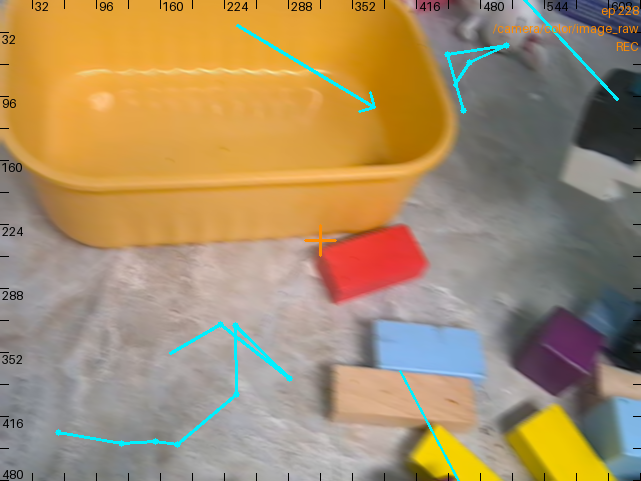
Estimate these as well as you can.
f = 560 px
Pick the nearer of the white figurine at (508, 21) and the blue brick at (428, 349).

blue brick

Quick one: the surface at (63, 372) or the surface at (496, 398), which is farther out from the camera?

surface at (496, 398)

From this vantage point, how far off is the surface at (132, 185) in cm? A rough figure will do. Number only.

27

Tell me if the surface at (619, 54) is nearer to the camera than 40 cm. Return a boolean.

False

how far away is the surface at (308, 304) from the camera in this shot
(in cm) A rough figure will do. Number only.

33

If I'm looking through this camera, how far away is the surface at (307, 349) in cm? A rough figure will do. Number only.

31

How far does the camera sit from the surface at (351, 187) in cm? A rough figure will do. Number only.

31

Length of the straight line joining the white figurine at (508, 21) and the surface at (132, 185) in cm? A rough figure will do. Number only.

34

